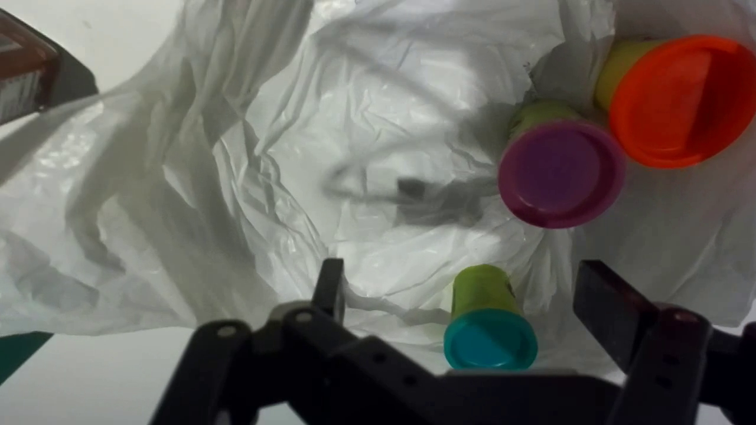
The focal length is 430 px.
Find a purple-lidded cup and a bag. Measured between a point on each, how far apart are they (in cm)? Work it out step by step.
Purple-lidded cup: at (563, 161), depth ≈ 18.5 cm
Bag: at (295, 145), depth ≈ 24.1 cm
Difference in the image plane ≈ 12.6 cm
Depth difference = 24.1 − 18.5 = 5.6 cm
Total distance = √(difference in the image plane² + depth difference²) = √(12.6² + 5.6²) = 13.8 cm
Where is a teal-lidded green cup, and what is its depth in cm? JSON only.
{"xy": [489, 335], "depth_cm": 23.2}
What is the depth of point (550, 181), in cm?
19.0
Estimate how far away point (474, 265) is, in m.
0.272
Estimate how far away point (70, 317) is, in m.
0.185
